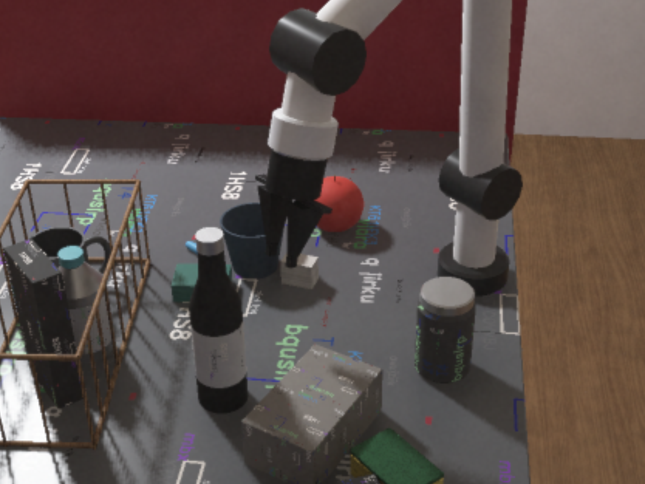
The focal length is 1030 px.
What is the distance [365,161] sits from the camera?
67.13 inches

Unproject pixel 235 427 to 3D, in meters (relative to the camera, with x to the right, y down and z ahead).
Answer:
(-0.100, 0.214, 1.185)

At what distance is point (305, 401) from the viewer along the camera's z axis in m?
1.128

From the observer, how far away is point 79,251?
1.232 metres

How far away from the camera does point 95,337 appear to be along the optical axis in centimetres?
126.6

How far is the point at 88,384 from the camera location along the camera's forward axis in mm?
1248

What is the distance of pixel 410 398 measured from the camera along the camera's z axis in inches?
48.28

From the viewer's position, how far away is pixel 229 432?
46.40 inches

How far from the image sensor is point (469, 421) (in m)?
1.193

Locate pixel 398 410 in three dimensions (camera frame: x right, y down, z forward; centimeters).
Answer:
(8.7, 19.6, 120.8)
